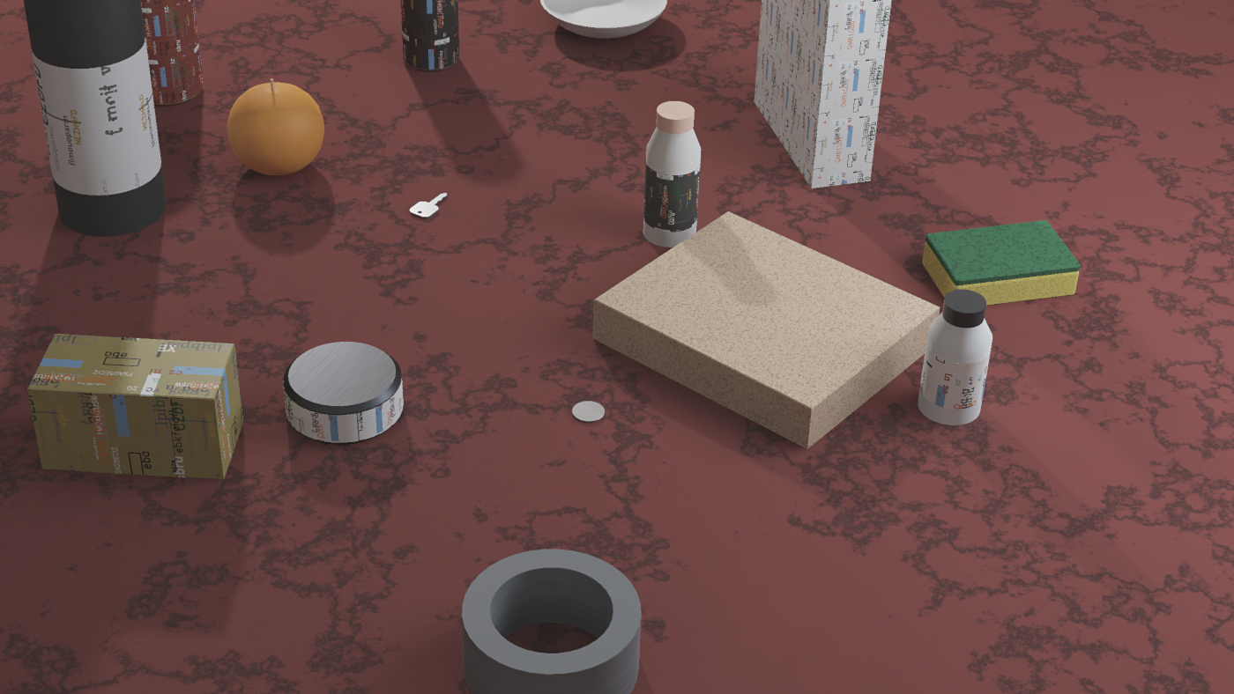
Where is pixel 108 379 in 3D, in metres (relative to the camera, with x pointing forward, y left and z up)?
(1.366, 0.347, -0.022)

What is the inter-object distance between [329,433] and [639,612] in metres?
0.306

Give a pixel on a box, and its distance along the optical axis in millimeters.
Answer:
(137, 406), 1359 millimeters

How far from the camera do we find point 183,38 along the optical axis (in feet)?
5.840

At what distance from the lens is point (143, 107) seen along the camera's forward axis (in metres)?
1.598

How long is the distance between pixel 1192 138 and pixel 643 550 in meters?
0.760

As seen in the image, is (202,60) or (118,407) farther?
(202,60)

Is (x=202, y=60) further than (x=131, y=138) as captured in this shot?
Yes

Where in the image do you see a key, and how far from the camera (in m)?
[427, 208], 1.680 m

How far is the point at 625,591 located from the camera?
4.083 ft

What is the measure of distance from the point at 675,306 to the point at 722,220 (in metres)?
0.129

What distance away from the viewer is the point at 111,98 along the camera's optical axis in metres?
1.568

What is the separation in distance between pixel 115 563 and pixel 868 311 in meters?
0.582

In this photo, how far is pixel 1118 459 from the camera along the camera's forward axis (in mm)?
1438

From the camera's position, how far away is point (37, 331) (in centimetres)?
153.0

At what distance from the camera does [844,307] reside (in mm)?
1517

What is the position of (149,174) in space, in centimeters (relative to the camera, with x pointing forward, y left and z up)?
(163.1, 38.2, 14.1)

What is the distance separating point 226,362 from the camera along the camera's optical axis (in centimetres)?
138.5

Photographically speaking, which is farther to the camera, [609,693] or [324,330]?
[324,330]
